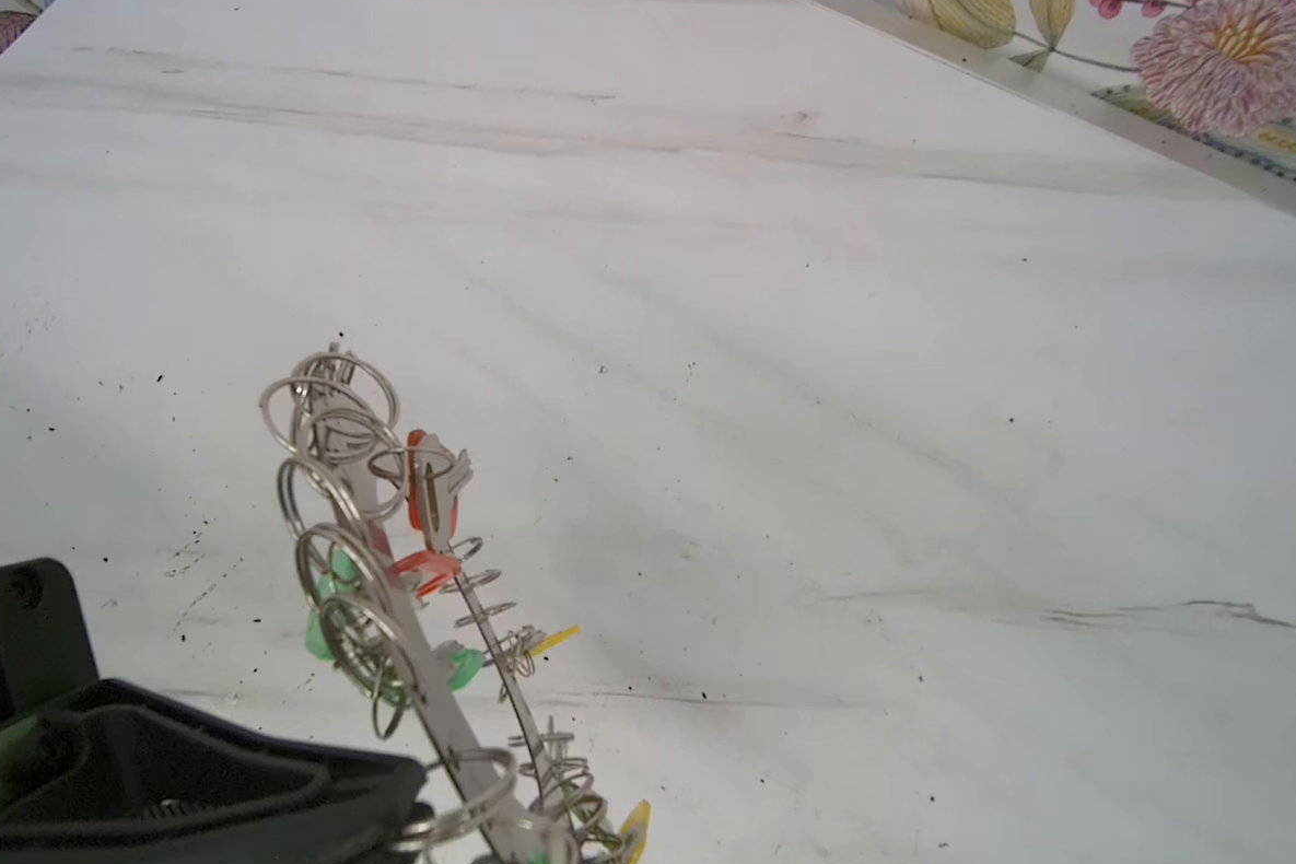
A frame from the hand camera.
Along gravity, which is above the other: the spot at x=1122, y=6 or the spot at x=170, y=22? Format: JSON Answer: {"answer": "spot at x=1122, y=6"}
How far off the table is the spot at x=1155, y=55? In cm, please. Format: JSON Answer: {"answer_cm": 1.6}
